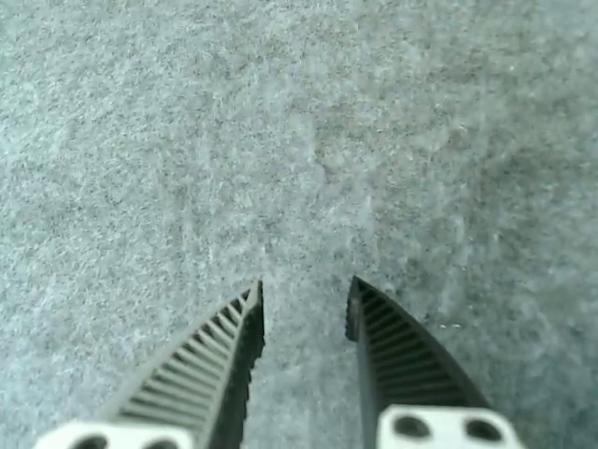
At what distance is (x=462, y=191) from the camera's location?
6.18 inches

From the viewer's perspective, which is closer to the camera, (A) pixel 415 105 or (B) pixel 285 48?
(A) pixel 415 105

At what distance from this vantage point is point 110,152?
205mm

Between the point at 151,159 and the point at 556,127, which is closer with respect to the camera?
the point at 556,127

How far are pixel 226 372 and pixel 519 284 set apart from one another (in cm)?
10.5

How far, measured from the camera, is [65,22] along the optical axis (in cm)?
24.3

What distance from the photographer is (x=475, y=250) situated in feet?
0.49

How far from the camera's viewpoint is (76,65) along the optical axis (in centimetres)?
23.0

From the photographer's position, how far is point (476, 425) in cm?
7.1

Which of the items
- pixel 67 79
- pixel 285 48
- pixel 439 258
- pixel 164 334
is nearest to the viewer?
pixel 439 258

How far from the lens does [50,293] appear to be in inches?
7.65

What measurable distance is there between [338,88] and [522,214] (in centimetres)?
8.9

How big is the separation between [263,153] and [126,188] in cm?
6.8

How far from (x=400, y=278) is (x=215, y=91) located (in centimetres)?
12.1

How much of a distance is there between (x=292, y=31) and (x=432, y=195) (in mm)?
103

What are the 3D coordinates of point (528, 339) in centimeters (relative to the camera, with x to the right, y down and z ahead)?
(7.6, 3.7, 13.9)

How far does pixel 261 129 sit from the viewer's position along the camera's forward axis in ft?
0.61

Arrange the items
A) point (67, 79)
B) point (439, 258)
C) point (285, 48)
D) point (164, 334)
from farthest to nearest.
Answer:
1. point (67, 79)
2. point (285, 48)
3. point (164, 334)
4. point (439, 258)

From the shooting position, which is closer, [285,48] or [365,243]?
[365,243]

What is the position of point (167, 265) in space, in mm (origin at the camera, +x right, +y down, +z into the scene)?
(-56, 17, 182)

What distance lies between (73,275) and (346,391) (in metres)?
0.13

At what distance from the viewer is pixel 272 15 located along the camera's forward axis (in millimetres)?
205

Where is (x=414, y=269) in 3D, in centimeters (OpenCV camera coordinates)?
(4.3, 1.6, 15.4)
